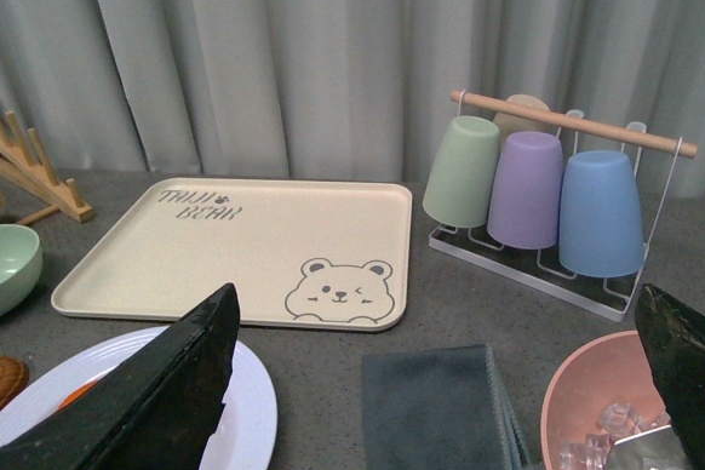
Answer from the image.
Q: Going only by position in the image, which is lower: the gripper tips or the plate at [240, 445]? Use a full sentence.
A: In the image, the plate at [240, 445] appears lower than the gripper tips.
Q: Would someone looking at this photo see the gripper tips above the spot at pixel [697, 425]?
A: Yes.
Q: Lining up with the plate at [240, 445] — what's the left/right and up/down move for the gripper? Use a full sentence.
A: The sideways and vertical offset from the gripper's axis to the plate at [240, 445] is 12.0 centimetres to the left and 27.9 centimetres down.
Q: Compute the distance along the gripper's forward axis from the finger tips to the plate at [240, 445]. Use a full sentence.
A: Moving straight along its axis, the tool tip reaches the level of the plate at [240, 445] after 13.9 centimetres.
